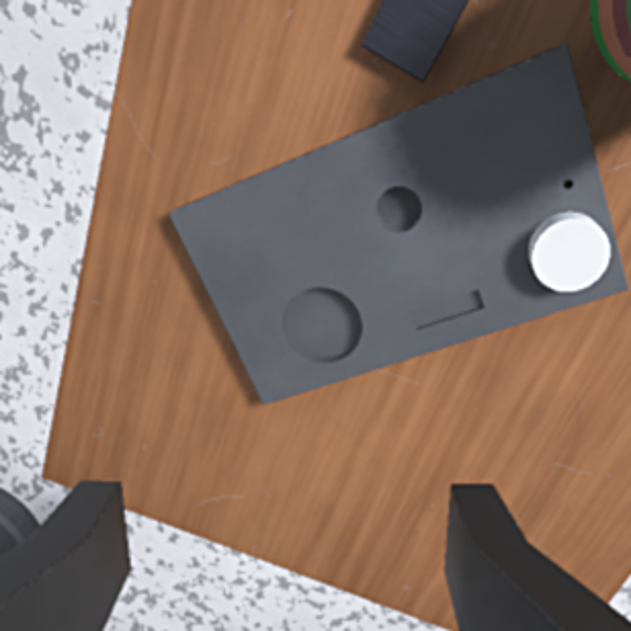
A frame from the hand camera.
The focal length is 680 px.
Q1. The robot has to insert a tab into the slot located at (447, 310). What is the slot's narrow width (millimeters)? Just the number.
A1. 10

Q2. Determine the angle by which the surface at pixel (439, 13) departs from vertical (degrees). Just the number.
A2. 90

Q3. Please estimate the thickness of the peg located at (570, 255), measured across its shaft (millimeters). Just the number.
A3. 32

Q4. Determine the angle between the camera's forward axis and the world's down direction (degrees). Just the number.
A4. 22

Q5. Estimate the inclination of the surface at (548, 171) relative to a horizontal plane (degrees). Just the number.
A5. 0

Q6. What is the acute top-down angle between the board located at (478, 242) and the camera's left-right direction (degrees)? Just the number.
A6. 23

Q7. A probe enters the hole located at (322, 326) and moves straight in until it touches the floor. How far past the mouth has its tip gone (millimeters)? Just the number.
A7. 8

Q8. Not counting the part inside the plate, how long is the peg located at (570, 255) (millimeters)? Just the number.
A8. 13

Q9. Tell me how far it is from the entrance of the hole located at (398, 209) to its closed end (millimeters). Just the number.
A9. 10

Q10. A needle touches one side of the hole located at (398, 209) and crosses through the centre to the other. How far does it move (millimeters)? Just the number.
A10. 21

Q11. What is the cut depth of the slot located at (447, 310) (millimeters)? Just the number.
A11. 4

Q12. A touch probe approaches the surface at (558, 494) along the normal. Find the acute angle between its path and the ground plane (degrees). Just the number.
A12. 90

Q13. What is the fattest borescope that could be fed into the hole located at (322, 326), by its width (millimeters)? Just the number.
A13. 41

